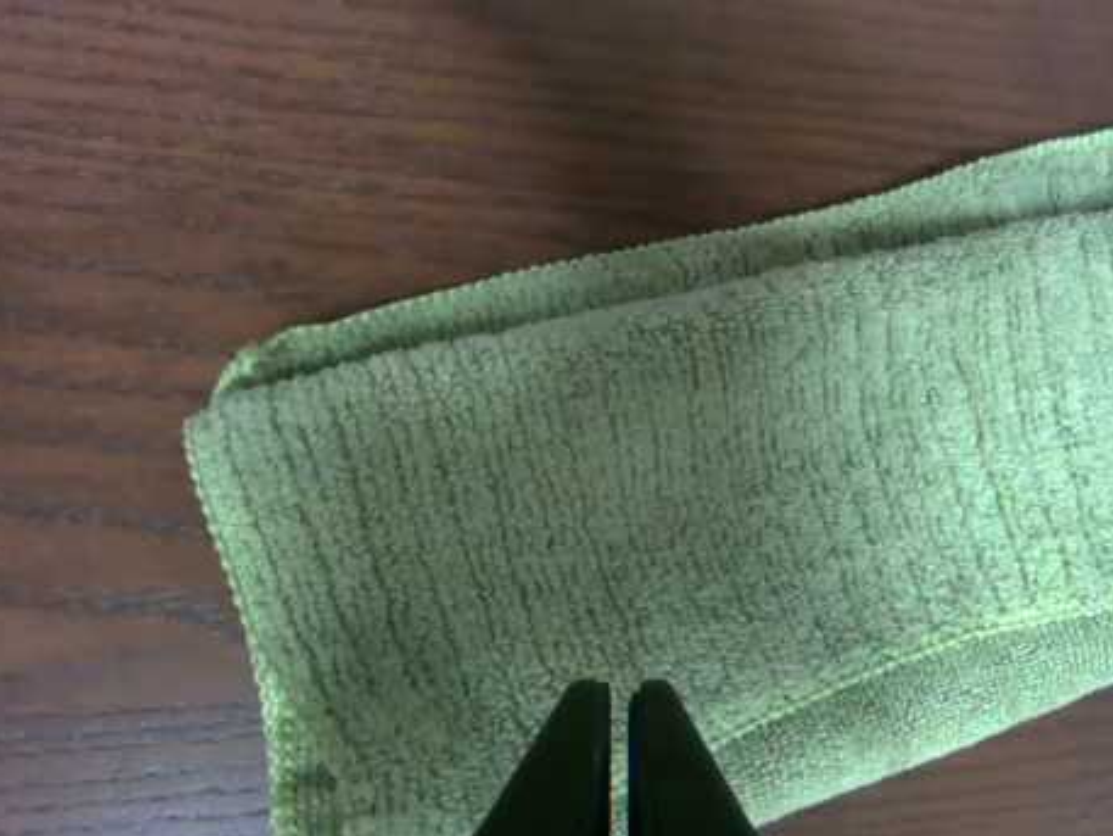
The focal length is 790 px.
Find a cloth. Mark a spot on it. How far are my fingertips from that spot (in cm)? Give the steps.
Where the fingertips would meet: at (606, 720), depth ~ 9.5 cm
Cloth: at (865, 464), depth ~ 16.8 cm
Ahead = object depth - fingertip depth = 16.8 - 9.5 = 7.3 cm
Right of the fingertips ~ 5.4 cm
Down from the fingertips ~ -2.9 cm
Straight-line distance = sqrt(ahead**2 + right**2 + down**2) = sqrt(7.3**2 + 5.4**2 + (-2.9)**2) = 9.5 cm
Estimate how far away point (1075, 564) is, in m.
0.171
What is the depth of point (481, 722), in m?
0.148
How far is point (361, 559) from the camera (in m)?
0.145
